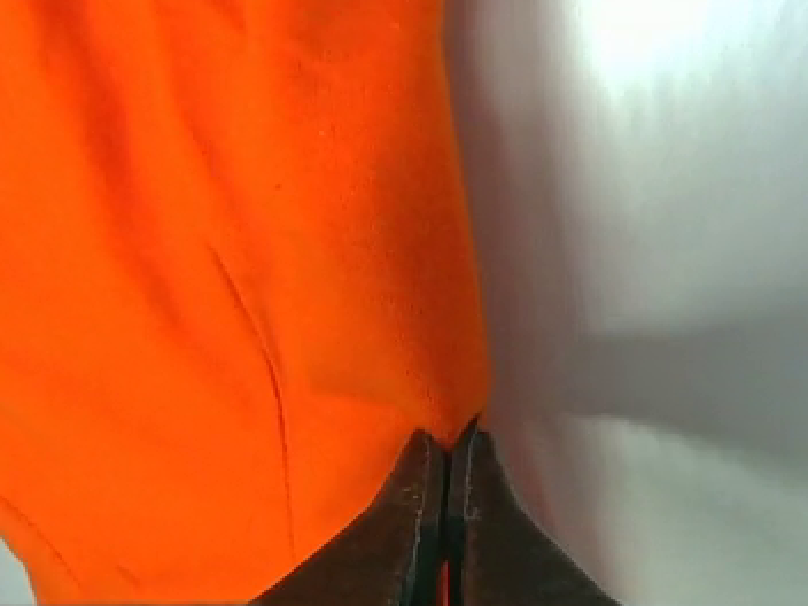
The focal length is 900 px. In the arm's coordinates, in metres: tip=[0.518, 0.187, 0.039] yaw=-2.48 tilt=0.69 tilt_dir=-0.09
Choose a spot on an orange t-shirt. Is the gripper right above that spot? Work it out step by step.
Orange t-shirt: pixel (102, 72)
Where the gripper would land: (512, 400)
Error right in the picture ~ -0.086 m
Error up in the picture ~ 0.053 m
Picture right, in the arm's axes = (cos(yaw), sin(yaw)) = (cos(-2.48), sin(-2.48)) = (-0.789, -0.614)
Picture up, in the arm's axes = (-sin(yaw), cos(yaw)) = (0.614, -0.789)
Move = error right * picture right + error up * picture up = -0.086 * (-0.789, -0.614) + 0.053 * (0.614, -0.789) = (0.100, 0.011) m
Target = tip + move = (0.518, 0.187) + (0.100, 0.011) = (0.618, 0.198) m
Length of the move = sqrt(0.100**2 + 0.011**2) = 0.101 m
Lined up (within 0.02 m)? 0.101 >= 0.02, so no
